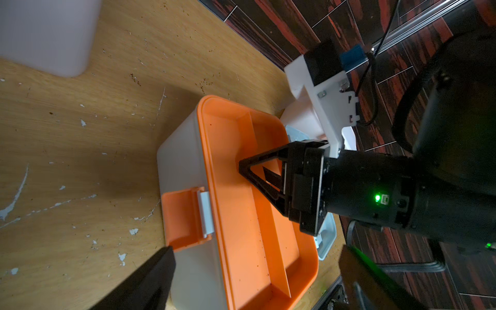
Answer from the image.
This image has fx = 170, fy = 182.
The TCP must translate sideways to align with the orange tray at pixel x=269, y=258, by 1.8 centimetres to the right.
The remaining forward travel before the fingers are even with the orange tray at pixel x=269, y=258 is 6.7 centimetres.
